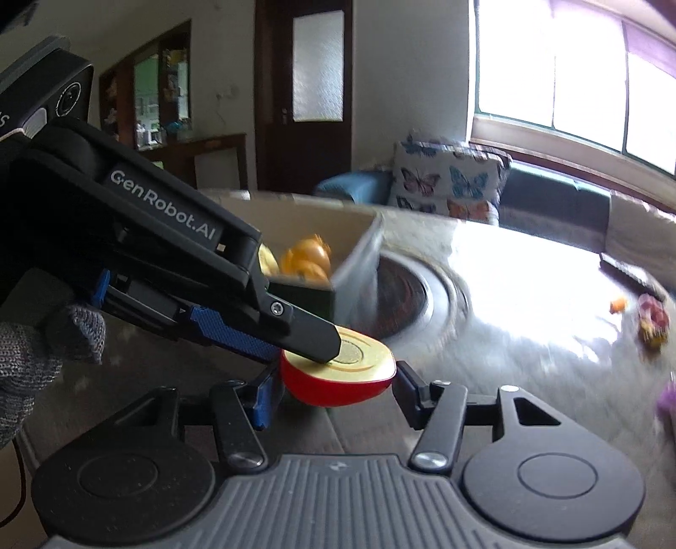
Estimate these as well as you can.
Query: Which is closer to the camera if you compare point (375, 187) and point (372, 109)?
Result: point (375, 187)
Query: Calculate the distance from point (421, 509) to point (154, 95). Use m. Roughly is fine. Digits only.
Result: 4.6
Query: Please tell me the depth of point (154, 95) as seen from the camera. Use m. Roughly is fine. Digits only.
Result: 3.0
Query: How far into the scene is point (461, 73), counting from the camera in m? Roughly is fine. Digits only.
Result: 1.5
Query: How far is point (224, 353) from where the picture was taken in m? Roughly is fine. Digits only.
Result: 0.3
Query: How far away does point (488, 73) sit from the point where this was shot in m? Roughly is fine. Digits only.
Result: 1.9
